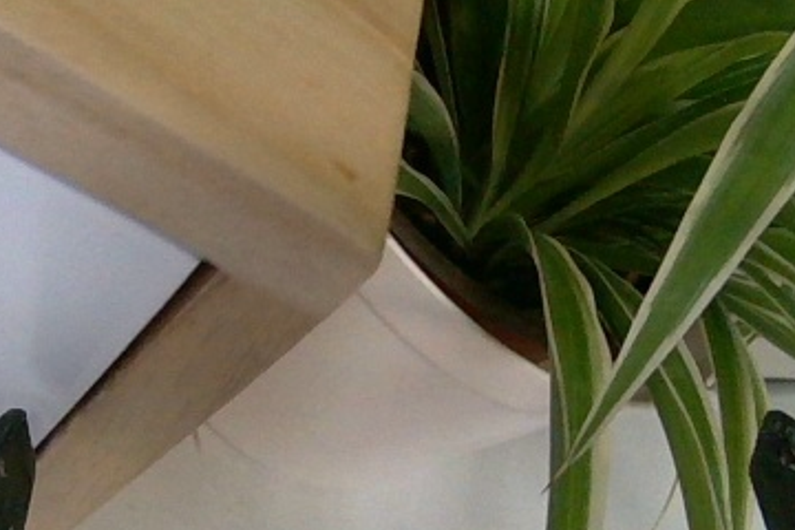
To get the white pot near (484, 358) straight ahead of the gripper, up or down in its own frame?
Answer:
down
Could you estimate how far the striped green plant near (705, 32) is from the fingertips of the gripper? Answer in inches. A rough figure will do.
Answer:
5 in
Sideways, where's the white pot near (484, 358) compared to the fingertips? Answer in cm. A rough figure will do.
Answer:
right 4 cm
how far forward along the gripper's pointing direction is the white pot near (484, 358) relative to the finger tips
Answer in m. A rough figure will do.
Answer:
0.10 m
